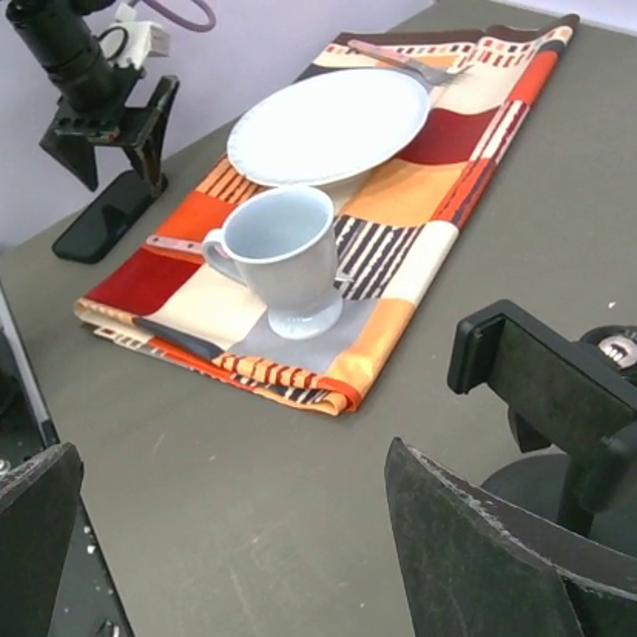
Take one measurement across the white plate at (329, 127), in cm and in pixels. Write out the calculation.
Physical size ≈ 20.5 cm
Edges: (228, 156), (427, 100)
Apparent size = √((427 - 228)² + (156 - 100)²) = 207 px
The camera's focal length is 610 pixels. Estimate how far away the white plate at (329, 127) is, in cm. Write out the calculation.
Distance = focal length × physical size / apparent size = 610 × 20.5 / 207 = 60.4 cm
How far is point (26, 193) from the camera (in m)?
0.763
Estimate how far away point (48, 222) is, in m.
0.799
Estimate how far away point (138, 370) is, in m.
0.534
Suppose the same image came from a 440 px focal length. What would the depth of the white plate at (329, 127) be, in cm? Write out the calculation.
Distance = focal length × physical size / apparent size = 440 × 20.5 / 207 = 43.6 cm
